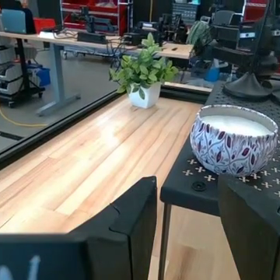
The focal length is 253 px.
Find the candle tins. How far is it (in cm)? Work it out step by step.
Location: (234, 144)
Endpoints: (189, 135), (277, 145)
Size in the image = √((277 − 189)² + (145 − 135)²) = 89 px
True size ≈ 6.2 cm
Depth = focal length × true size ÷ size in the image = 253 × 6.2 ÷ 89 = 17.6 cm
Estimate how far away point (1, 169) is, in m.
0.390
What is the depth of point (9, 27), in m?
2.318
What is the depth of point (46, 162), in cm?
42.3
